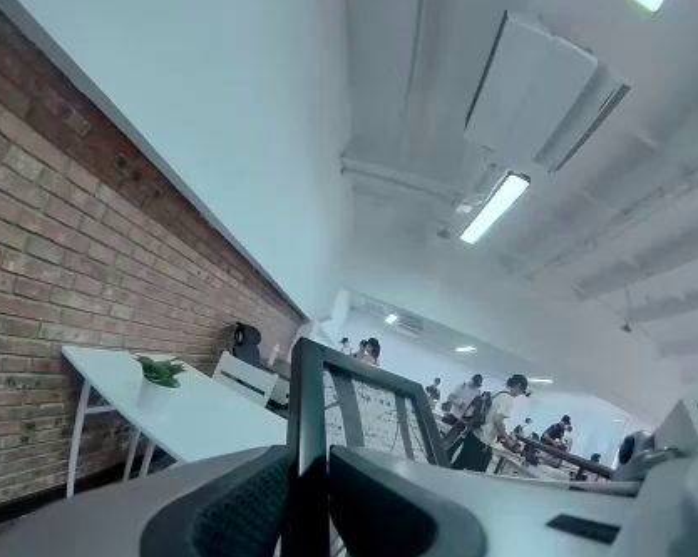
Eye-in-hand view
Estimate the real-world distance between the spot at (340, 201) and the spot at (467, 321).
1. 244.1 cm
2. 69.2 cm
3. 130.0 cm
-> 1
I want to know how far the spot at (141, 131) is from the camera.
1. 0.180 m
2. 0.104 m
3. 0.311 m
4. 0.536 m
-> 4
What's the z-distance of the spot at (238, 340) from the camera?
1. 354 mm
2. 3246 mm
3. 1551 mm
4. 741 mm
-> 3
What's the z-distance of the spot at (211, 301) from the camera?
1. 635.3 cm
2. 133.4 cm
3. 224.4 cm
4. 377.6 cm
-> 2
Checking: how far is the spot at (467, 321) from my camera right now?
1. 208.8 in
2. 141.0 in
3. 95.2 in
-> 2
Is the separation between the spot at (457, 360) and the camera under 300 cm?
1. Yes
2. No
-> 2
